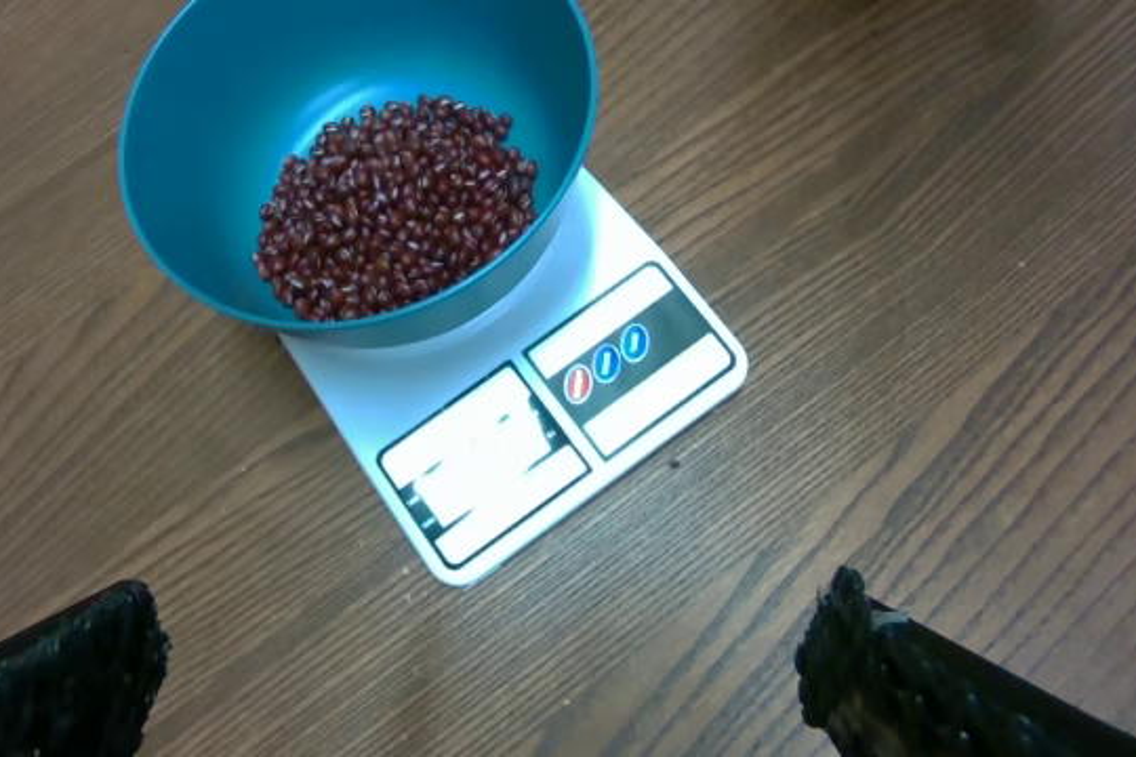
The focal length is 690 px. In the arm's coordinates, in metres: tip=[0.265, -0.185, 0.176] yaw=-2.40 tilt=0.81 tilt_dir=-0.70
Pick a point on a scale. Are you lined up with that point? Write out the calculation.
Scale: pixel (516, 455)
Spot straight below the gripper: (555, 627)
Error right in the picture: about -0.013 m
Error up in the picture: about 0.065 m
Picture right, in the arm's axes = (cos(yaw), sin(yaw)) = (cos(-2.40), sin(-2.40)) = (-0.737, -0.675)
Picture up, in the arm's axes = (-sin(yaw), cos(yaw)) = (0.675, -0.737)
Move = error right * picture right + error up * picture up = -0.013 * (-0.737, -0.675) + 0.065 * (0.675, -0.737) = (0.053, -0.039) m
Target = tip + move = (0.265, -0.185) + (0.053, -0.039) = (0.318, -0.224) m
Length of the move = sqrt(0.053^2 + (-0.039)^2) = 0.066 m
Lined up (within 0.02 m)? 0.066 >= 0.02, so no
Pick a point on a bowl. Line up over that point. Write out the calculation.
Bowl: pixel (200, 127)
Spot straight below the gripper: (555, 627)
Error right in the picture: about -0.131 m
Error up in the picture: about 0.184 m
Picture right, in the arm's axes = (cos(yaw), sin(yaw)) = (cos(-2.40), sin(-2.40)) = (-0.737, -0.675)
Picture up, in the arm's axes = (-sin(yaw), cos(yaw)) = (0.675, -0.737)
Move = error right * picture right + error up * picture up = -0.131 * (-0.737, -0.675) + 0.184 * (0.675, -0.737) = (0.221, -0.047) m
Target = tip + move = (0.265, -0.185) + (0.221, -0.047) = (0.486, -0.232) m
Length of the move = sqrt(0.221^2 + (-0.047)^2) = 0.226 m
Already lined up (within 0.02 m)? 0.226 >= 0.02, so no
